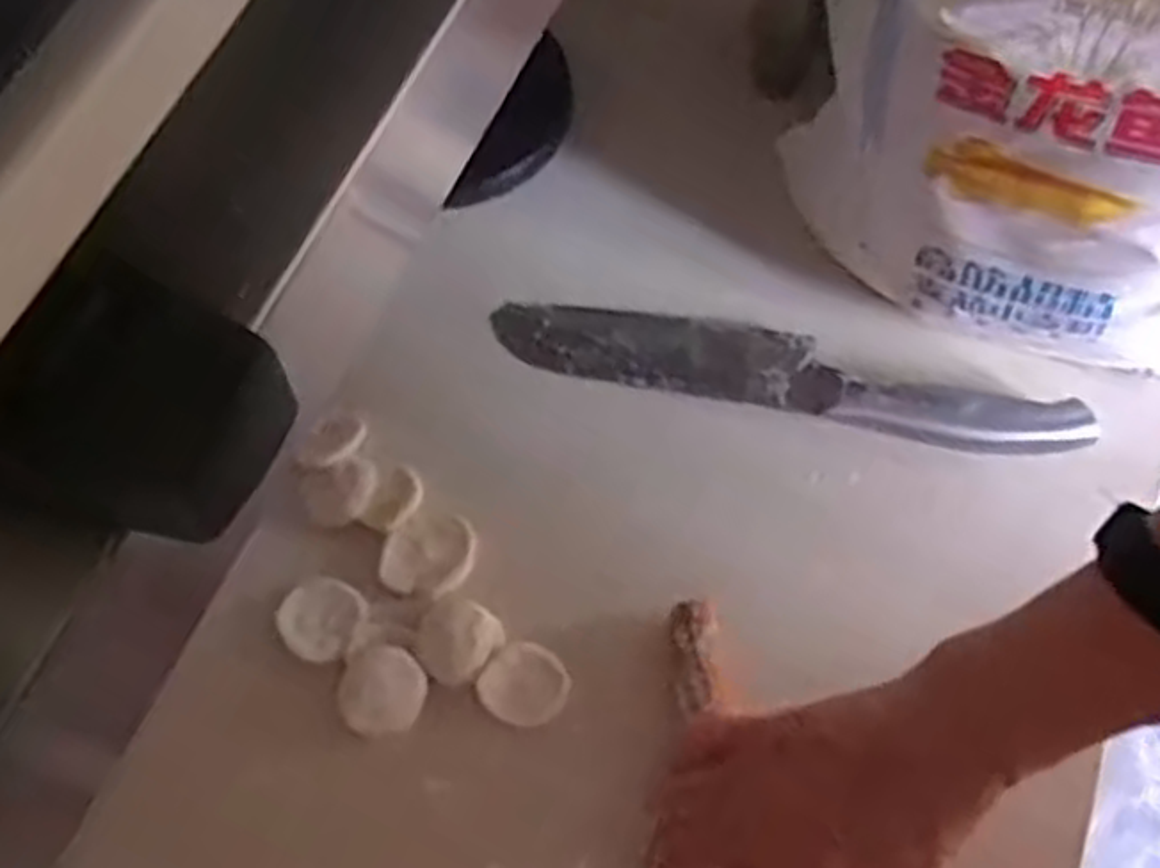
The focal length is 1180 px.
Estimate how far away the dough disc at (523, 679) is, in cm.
52.6
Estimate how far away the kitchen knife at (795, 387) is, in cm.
59.7
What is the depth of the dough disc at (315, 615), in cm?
54.0
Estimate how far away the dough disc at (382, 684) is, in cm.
52.4
